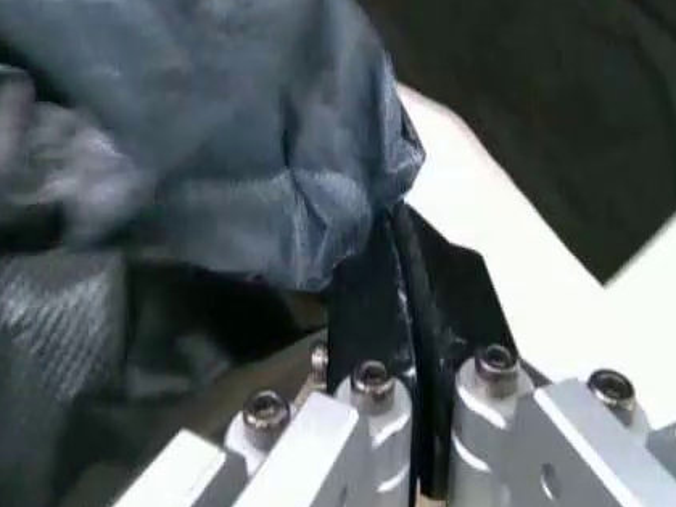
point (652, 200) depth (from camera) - 28.5 cm
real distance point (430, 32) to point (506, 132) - 6.5 cm
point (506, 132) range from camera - 31.7 cm
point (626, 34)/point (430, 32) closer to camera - Point (626, 34)
